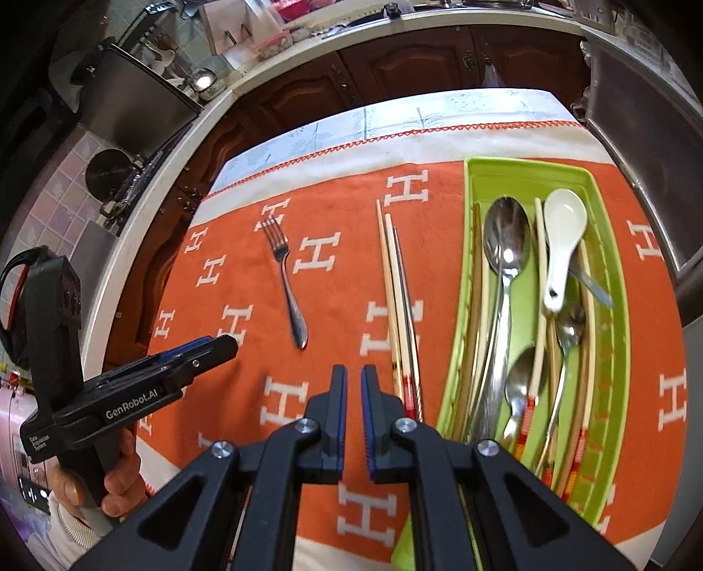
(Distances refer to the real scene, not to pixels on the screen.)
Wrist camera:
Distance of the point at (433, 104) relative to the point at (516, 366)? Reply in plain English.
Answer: The vector from the point at (516, 366) to the point at (433, 104) has a length of 15.0 inches.
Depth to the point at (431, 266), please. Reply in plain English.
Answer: From the viewpoint of this photo, the point at (431, 266) is 8.3 inches away.
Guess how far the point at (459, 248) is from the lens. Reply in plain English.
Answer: In camera coordinates, the point at (459, 248) has a depth of 8.2 inches.
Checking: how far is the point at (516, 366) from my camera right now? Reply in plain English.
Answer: The point at (516, 366) has a depth from the camera of 5.8 inches.
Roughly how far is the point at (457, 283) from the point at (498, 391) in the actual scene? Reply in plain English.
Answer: The point at (457, 283) and the point at (498, 391) are 3.5 inches apart.
